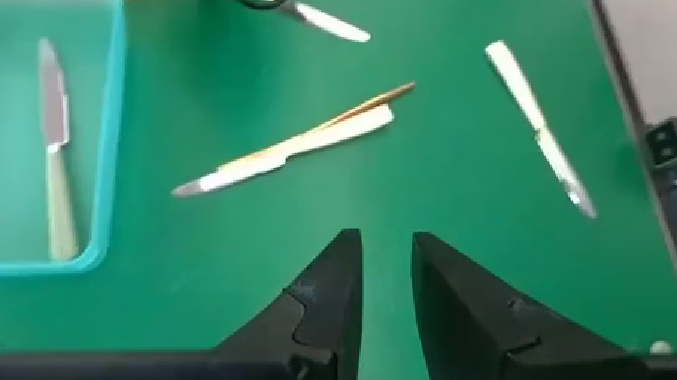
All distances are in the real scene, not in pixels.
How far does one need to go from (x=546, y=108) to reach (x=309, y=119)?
26.6cm

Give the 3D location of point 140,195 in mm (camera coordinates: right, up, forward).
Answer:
(-171, -5, 420)

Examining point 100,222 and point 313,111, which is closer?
point 100,222

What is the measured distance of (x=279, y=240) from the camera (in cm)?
42.8

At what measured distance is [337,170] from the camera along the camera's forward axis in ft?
1.510

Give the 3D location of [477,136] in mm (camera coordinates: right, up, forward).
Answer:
(145, 56, 499)

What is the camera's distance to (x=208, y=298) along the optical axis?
1.320 feet

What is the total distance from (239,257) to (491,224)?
0.785 feet

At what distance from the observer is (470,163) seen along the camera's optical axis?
0.487 m

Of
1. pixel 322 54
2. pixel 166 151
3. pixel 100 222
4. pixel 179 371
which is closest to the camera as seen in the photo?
pixel 179 371

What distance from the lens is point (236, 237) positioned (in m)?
0.423

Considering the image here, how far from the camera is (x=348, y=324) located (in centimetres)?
6.9

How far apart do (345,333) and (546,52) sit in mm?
577

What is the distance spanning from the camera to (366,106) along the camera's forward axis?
486mm

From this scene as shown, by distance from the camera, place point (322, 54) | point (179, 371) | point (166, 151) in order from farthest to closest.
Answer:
point (322, 54), point (166, 151), point (179, 371)

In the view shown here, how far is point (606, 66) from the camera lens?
565 millimetres

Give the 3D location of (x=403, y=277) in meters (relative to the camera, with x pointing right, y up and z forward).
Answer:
(0.058, -0.078, 0.436)

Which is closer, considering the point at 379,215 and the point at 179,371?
the point at 179,371

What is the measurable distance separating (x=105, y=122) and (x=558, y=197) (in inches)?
17.08

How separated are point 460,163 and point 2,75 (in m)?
0.435

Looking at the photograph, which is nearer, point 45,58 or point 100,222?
point 100,222

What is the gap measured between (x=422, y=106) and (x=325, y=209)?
15.5 centimetres

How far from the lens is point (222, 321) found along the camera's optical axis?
39.8 centimetres
